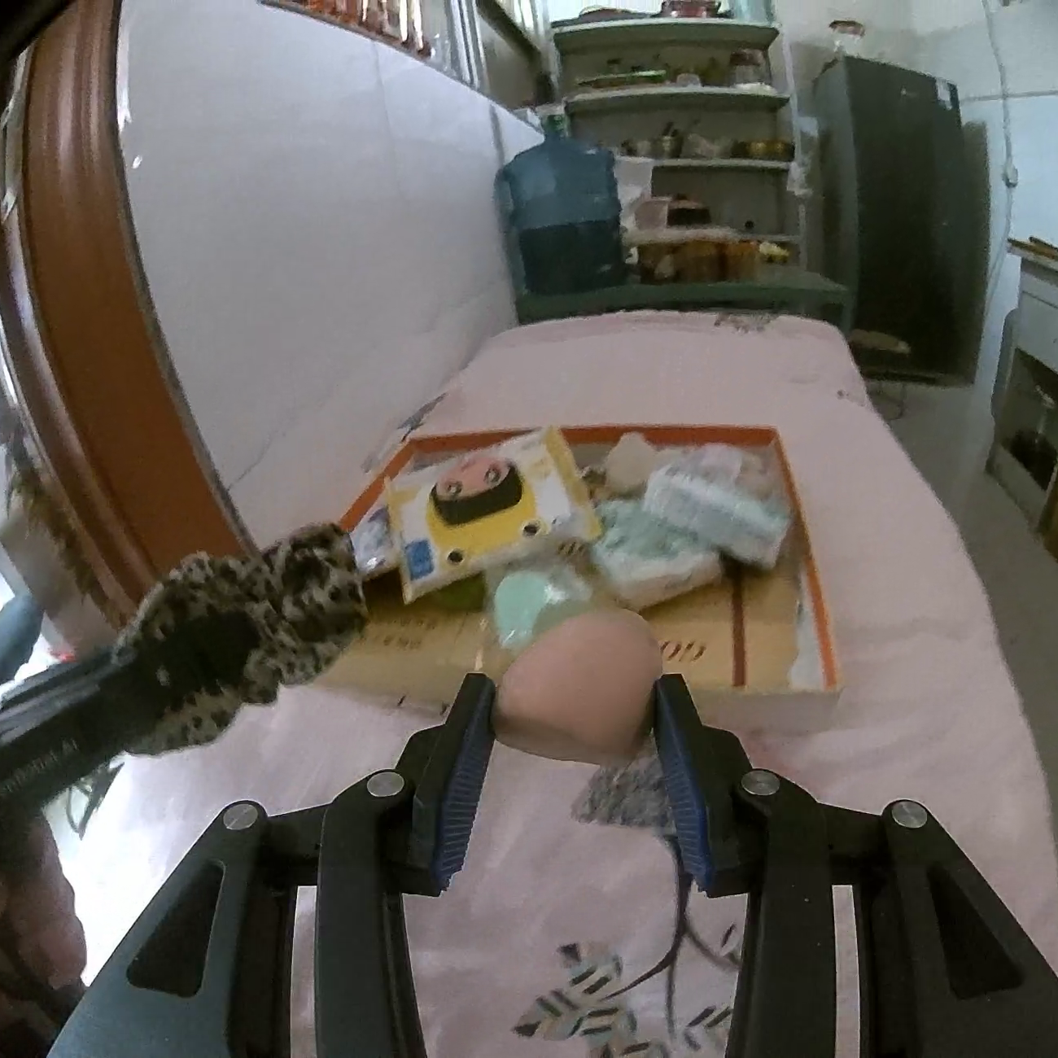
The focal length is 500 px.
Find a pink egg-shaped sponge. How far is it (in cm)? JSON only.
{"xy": [575, 696], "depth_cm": 11.0}
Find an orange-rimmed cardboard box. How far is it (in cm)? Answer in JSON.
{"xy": [751, 644], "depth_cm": 23.6}
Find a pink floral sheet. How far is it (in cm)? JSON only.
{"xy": [570, 938], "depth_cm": 14.5}
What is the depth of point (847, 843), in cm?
6.5
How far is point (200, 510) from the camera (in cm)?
29.7
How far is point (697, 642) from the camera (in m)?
0.24
